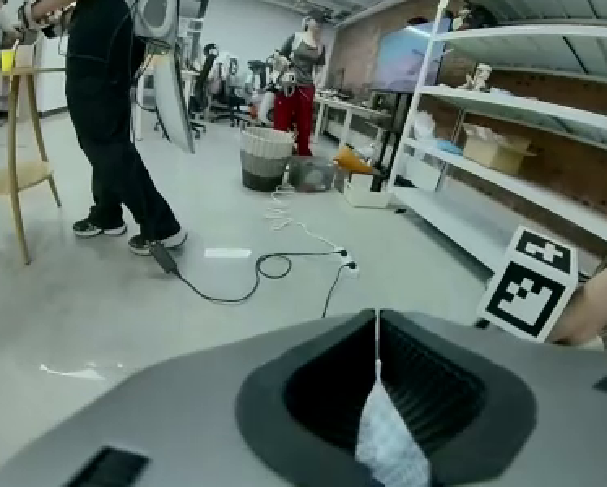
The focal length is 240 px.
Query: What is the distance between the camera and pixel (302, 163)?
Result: 1898 millimetres
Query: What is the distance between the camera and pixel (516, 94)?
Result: 1168 millimetres
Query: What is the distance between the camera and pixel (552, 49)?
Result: 608 millimetres
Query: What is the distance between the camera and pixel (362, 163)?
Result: 2003 millimetres
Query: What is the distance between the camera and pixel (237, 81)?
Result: 3700 millimetres
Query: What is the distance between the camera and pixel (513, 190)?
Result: 893 millimetres
